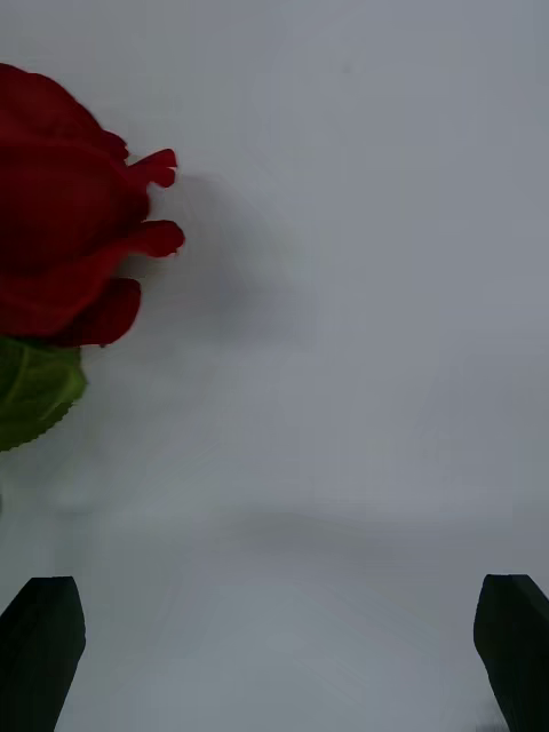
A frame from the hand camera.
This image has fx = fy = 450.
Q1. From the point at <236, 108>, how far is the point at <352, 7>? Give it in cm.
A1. Approx. 4.4 cm.

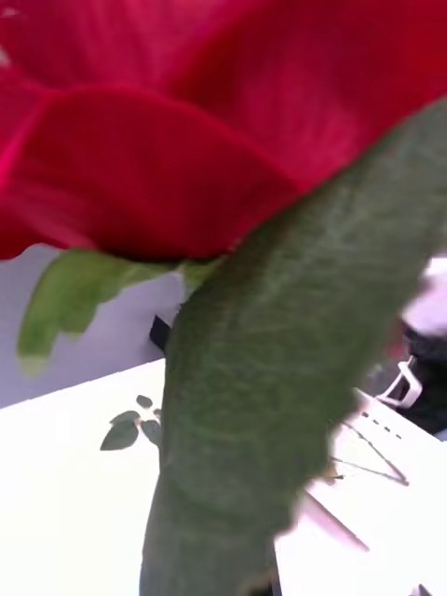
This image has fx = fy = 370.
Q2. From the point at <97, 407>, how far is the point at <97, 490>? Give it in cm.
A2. Approx. 16.8 cm.

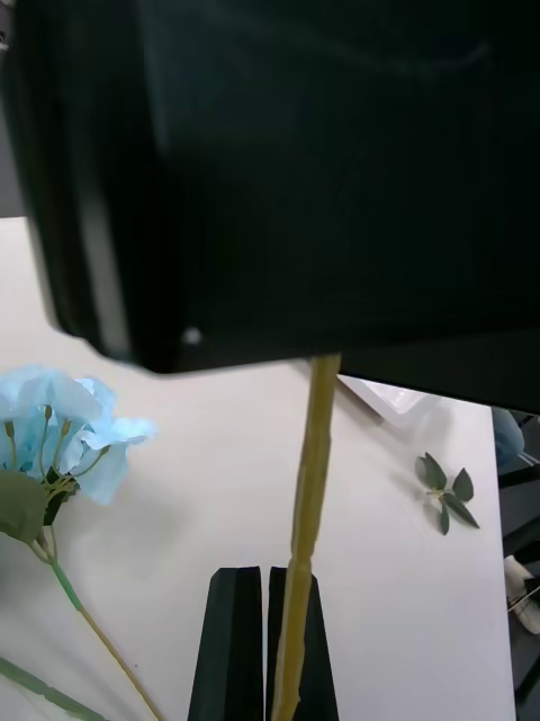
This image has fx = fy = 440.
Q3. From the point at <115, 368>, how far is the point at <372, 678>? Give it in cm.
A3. Approx. 34.6 cm.

